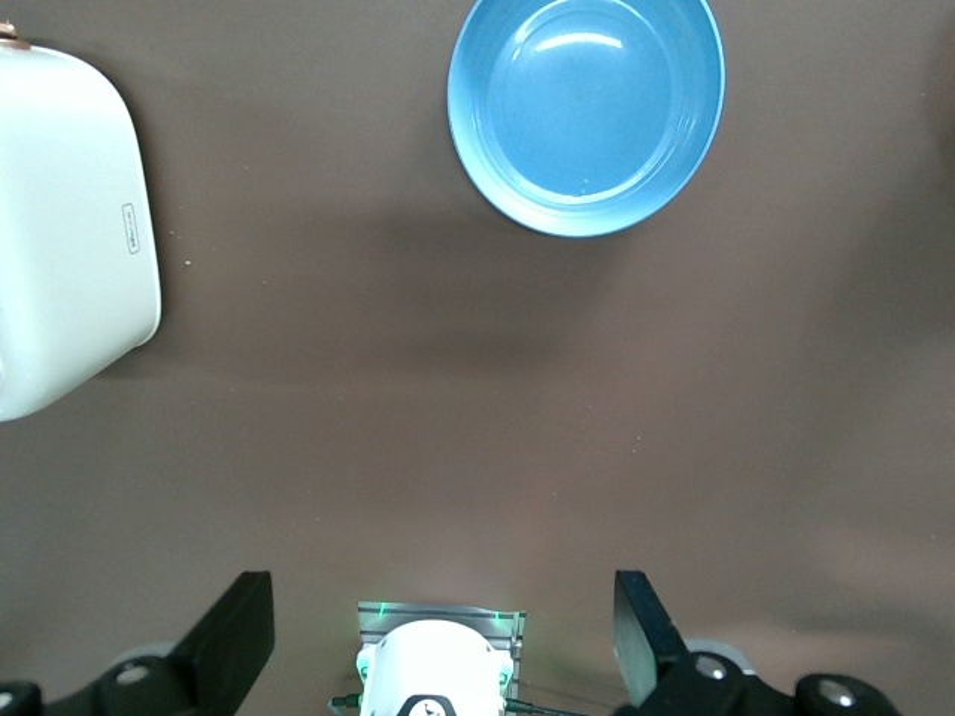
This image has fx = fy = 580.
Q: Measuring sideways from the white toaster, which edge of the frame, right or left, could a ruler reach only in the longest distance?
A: right
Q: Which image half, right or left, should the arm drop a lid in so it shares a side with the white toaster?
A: left
